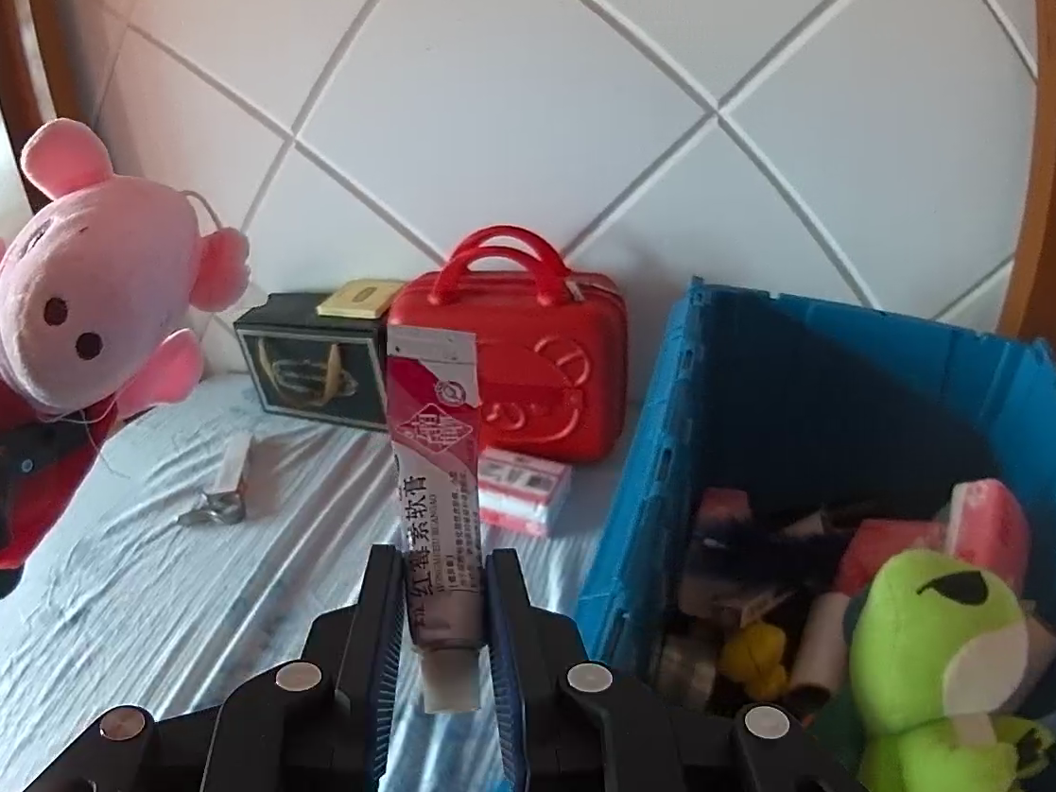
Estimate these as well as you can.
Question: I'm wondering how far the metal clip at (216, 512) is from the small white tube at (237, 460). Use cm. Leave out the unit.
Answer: 10

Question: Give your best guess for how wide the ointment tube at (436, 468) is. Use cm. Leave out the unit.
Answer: 2

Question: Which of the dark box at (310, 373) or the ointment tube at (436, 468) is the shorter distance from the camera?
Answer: ointment tube

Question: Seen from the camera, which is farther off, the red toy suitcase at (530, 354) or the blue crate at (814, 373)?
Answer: red toy suitcase

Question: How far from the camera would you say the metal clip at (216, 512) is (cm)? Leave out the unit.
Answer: 77

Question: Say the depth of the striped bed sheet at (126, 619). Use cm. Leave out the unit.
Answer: 64

